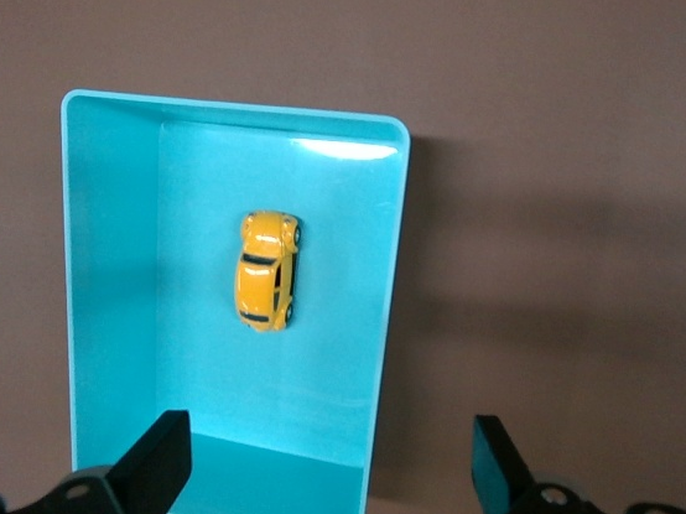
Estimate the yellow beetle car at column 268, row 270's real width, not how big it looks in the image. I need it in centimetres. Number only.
5

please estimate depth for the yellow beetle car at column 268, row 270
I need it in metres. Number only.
0.39

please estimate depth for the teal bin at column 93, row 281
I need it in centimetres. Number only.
38

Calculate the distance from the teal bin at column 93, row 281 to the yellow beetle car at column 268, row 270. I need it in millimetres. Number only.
139

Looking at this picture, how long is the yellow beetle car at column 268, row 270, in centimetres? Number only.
10

